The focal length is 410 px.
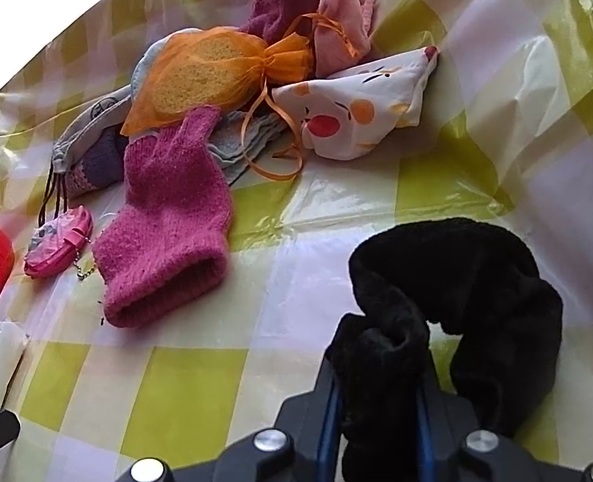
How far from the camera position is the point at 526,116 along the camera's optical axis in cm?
12.8

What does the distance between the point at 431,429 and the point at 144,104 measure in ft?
0.992

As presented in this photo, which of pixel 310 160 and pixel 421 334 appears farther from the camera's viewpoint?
pixel 310 160

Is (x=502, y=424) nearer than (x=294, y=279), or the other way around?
(x=502, y=424)

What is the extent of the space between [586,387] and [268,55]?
26.7 centimetres

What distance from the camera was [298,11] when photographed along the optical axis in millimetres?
281

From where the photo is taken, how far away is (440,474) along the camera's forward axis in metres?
0.066

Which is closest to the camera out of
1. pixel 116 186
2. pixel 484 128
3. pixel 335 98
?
pixel 484 128

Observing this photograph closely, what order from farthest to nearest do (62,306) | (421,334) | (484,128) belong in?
(62,306)
(484,128)
(421,334)

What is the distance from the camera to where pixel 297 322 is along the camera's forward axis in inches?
6.63

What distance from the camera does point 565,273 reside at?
0.409 feet

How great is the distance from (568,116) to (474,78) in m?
0.068

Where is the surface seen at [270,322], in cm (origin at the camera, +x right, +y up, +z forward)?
(-1.2, -3.5, 17.5)

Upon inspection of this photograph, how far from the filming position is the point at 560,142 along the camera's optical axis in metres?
0.112

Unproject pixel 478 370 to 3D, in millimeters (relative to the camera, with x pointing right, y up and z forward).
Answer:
(50, -37, 104)

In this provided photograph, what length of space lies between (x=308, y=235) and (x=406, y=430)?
121mm

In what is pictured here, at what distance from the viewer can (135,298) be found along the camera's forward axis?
19.3cm

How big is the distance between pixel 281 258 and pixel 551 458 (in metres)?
0.145

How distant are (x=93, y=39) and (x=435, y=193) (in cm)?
50.4

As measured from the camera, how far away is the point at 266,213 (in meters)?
0.229

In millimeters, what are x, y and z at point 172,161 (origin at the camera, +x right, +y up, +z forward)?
(-81, 51, 255)

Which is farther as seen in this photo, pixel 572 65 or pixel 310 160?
pixel 310 160

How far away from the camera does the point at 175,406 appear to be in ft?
0.538
